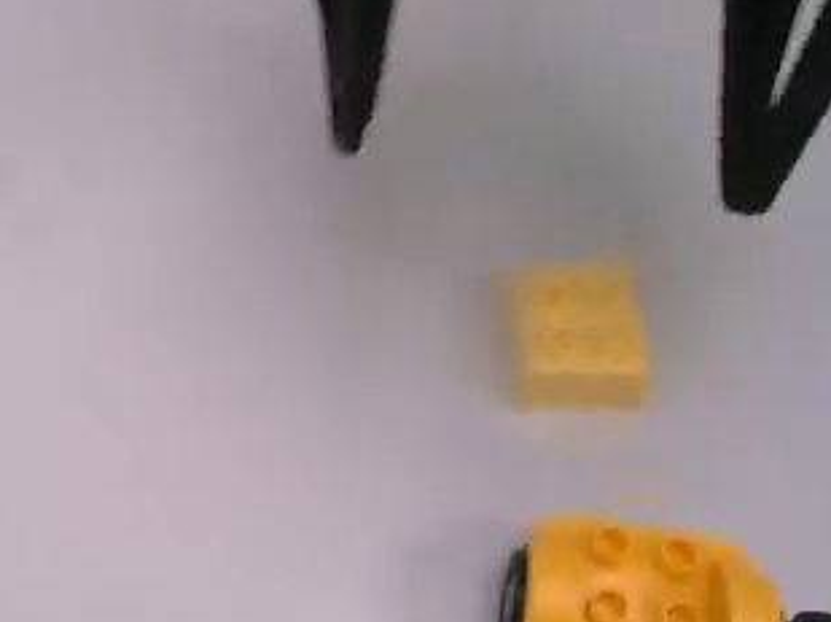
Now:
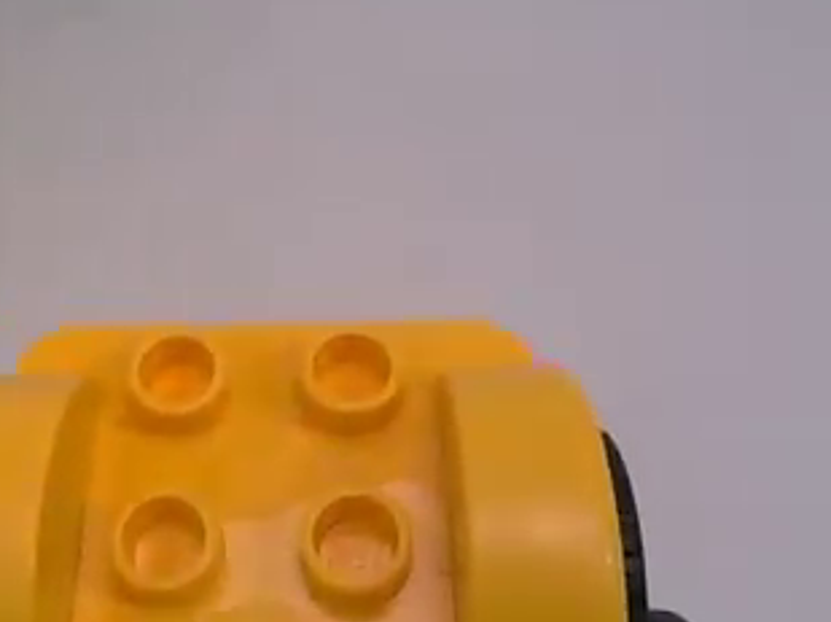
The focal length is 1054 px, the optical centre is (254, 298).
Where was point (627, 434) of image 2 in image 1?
[791, 608]
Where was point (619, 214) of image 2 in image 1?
[805, 501]
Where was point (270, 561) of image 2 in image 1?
out of view
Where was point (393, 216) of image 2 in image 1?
[694, 476]
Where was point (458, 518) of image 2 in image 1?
out of view
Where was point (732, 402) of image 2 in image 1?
out of view
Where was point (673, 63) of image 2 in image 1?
out of view
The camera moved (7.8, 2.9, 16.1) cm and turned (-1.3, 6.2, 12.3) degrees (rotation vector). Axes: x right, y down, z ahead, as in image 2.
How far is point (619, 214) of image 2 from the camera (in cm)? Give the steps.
In image 1: (805, 501)
Lens distortion: small
Corrected for the turn = (805, 501) rotated by (1.3, -6.2, -12.3) degrees = (692, 363)
Parallax in y = 363 - 214 = 149 px
Pixels from centre = 363 - 298 = 65 px
Depth = (focal length * move down - pixels from centre * move ahead) / parallax = (1054 * 2.9 - 65 * 16.1) / 149 = (3056.6 - 1046.5) / 149 = 2010.1 / 149 = 13.5 cm
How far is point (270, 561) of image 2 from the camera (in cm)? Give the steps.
In image 1: out of view, so can't triangulate
Depth by eye ≈ 9.0 cm
